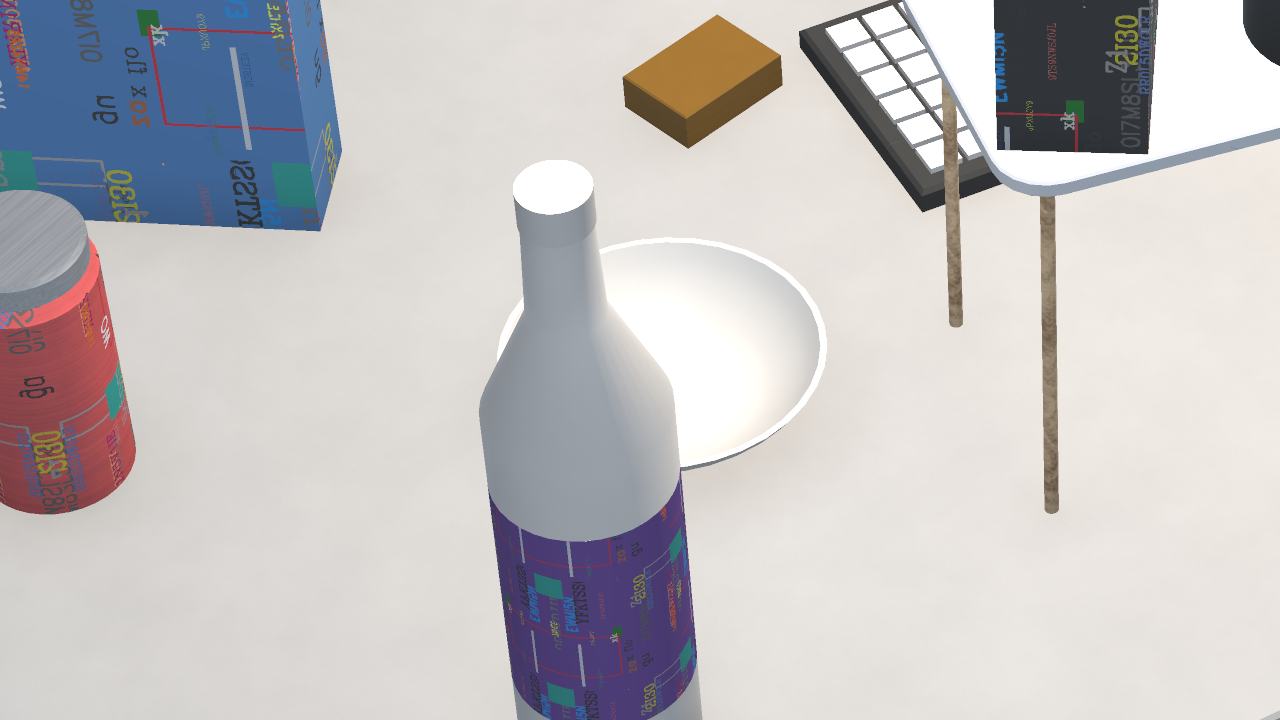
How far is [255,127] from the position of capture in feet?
7.36

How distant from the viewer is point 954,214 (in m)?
2.16

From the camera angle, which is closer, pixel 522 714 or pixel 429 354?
pixel 522 714

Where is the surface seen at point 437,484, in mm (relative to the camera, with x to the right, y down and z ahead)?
(-88, 54, 2164)

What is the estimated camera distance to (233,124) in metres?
2.24

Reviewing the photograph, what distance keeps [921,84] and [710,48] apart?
0.10m

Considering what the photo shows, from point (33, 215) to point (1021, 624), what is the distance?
17.68 inches

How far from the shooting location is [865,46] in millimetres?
2326

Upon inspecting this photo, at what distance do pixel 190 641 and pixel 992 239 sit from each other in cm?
41.6

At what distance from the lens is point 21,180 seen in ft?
7.51

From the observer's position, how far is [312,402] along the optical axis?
2206mm

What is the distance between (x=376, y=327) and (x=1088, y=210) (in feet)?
1.07

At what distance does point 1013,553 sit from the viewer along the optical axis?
6.929 feet

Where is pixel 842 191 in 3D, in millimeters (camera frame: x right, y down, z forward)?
(93, -77, 2281)

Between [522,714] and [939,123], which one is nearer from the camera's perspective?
[522,714]

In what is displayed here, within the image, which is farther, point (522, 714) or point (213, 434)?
point (213, 434)

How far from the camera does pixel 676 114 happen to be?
2299 mm
